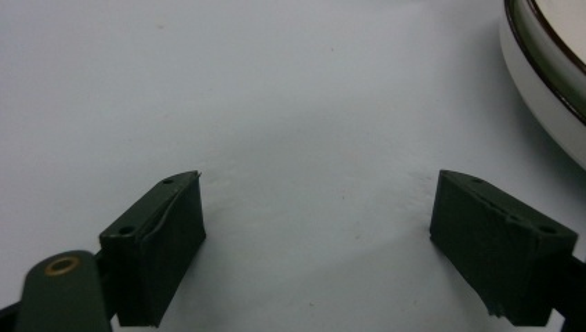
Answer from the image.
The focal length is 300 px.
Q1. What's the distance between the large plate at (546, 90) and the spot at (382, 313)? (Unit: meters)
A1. 0.083

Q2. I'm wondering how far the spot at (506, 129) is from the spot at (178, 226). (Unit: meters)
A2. 0.129

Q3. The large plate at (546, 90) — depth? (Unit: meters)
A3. 0.089

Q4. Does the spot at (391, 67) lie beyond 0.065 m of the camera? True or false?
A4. true

